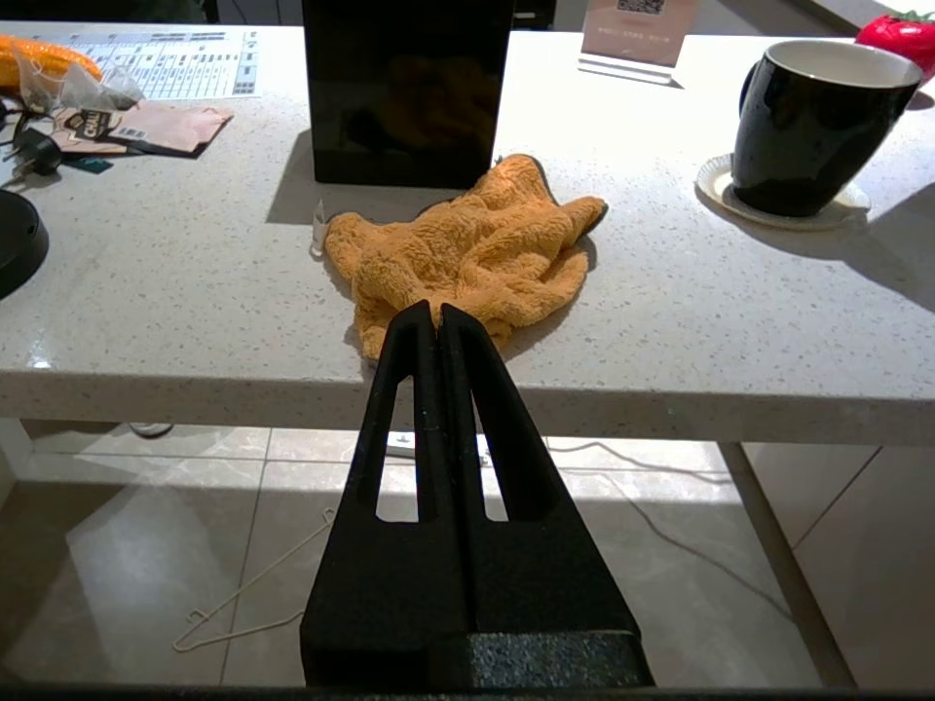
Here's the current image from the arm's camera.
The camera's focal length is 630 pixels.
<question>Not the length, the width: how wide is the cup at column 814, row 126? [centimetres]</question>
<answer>Around 9.7 cm.</answer>
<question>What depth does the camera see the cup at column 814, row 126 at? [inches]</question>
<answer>Around 16.2 in.</answer>
